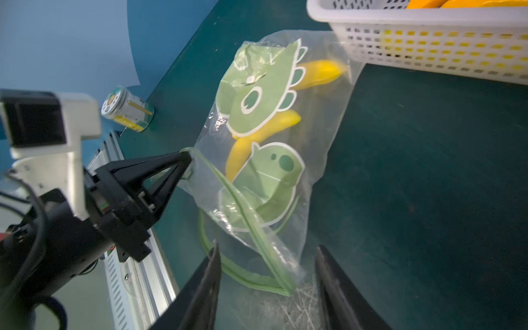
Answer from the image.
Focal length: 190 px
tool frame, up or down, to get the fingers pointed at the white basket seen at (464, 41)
up
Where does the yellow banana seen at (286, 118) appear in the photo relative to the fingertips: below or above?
above
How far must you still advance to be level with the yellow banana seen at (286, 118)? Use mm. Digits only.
171
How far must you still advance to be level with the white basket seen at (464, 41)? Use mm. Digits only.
136
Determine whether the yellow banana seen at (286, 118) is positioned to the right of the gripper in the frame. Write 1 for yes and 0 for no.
1
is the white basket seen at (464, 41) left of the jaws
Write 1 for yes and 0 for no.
0
